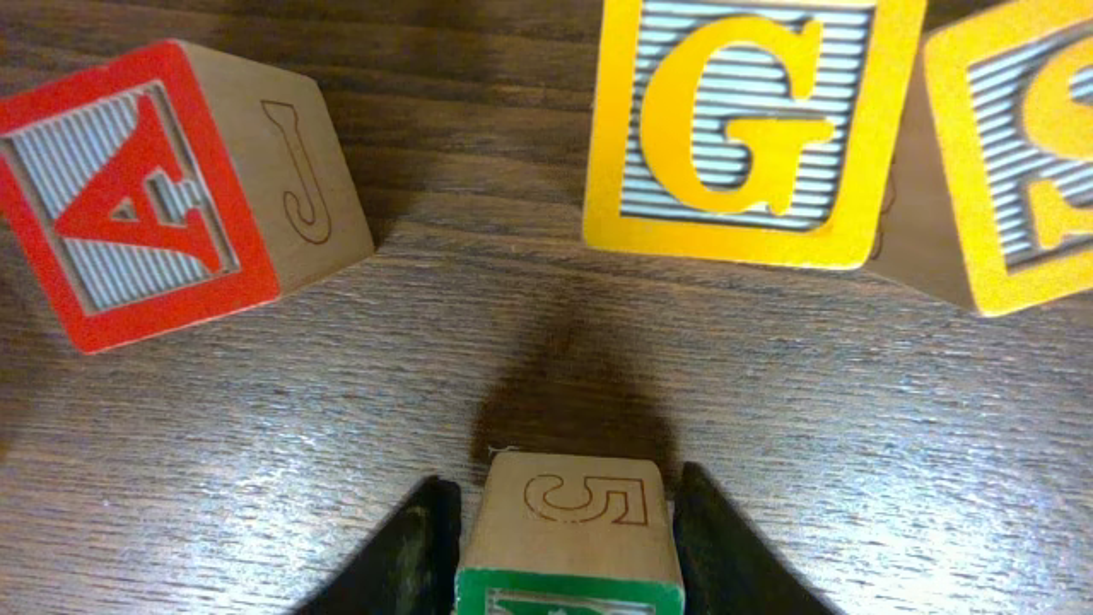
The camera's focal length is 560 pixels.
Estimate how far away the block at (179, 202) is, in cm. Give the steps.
Physical size ≈ 3.0 cm
Edge pixels: (128, 55), (219, 315)
Apparent size = √((219 - 128)² + (315 - 55)²) = 275 px
Distance from the camera = focal length × physical size / apparent size = 560 × 3.0 / 275 = 6.1 cm
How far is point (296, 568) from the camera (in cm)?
11.4
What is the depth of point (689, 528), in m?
0.09
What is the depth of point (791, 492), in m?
0.10
